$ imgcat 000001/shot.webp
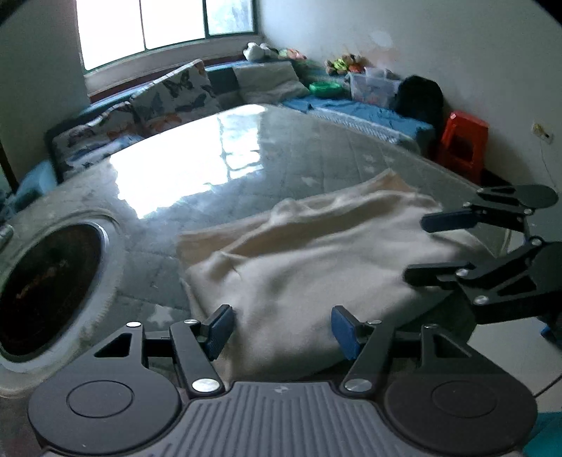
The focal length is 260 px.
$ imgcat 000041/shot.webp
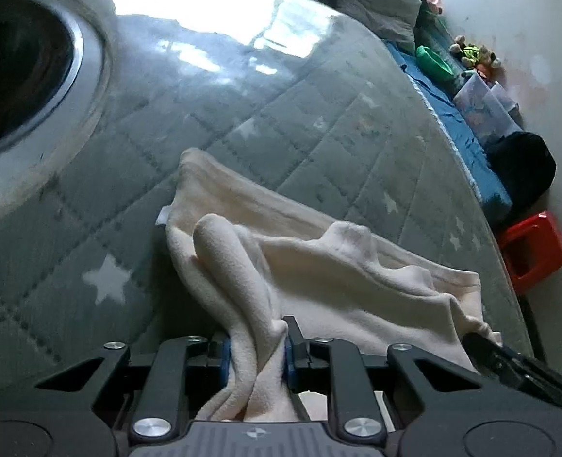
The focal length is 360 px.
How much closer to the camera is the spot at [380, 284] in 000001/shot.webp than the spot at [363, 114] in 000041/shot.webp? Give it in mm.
193 millimeters
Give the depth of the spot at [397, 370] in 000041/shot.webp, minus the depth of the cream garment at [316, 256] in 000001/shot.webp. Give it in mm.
-125 millimeters
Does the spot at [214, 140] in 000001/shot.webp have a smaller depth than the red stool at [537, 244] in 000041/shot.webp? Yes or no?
Yes
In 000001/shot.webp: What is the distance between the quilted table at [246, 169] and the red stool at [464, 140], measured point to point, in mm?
Approximately 1573 millimeters
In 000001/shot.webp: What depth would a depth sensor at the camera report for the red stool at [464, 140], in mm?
Approximately 1237 millimeters
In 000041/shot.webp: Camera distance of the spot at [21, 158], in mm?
Approximately 154 millimeters
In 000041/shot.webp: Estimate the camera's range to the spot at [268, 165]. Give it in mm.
Approximately 249 millimeters
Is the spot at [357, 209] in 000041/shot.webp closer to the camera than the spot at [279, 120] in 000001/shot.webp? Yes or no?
Yes
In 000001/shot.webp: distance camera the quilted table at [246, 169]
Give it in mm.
Approximately 363 millimeters
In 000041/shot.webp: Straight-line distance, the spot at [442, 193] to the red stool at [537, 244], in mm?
Approximately 1391 millimeters
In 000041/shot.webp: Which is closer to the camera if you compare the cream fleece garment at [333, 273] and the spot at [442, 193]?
The cream fleece garment at [333, 273]
